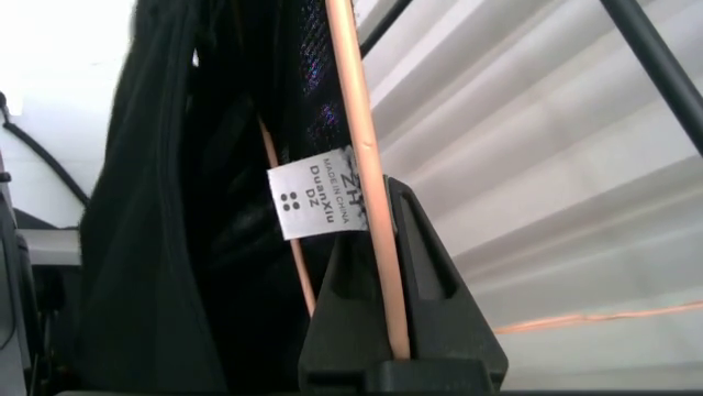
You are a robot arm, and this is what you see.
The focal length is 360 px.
Query: Estimate the camera's range to the surface at x=525, y=132. I need it in mm.
Result: 1014 mm
Query: Can you tell how far the surface at x=95, y=130 is from the camera? I need it in mm.
Result: 1076 mm
Query: How far is the surface at x=616, y=132 located from the surface at x=606, y=249? I need it in mm.
Result: 286 mm
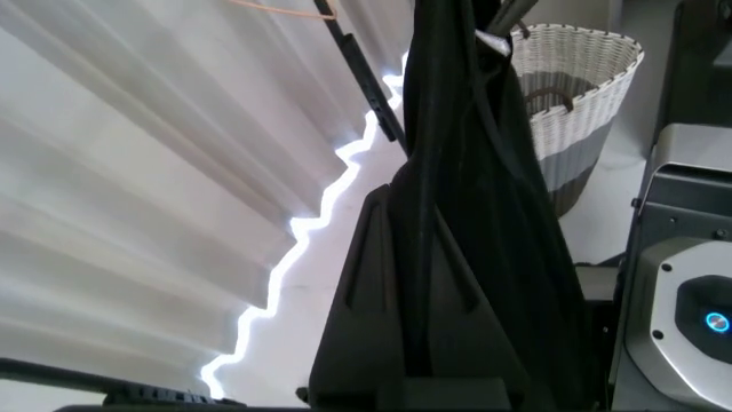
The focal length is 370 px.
Query: Estimate the camera's range to the surface at x=685, y=63. I need it in mm.
Result: 430 mm
Query: Can you tell how far the surface at x=235, y=382 is from the camera? I need it in mm.
Result: 1255 mm
Query: How far is the surface at x=536, y=69 located from the surface at x=248, y=177? I need it in mm.
Result: 939 mm
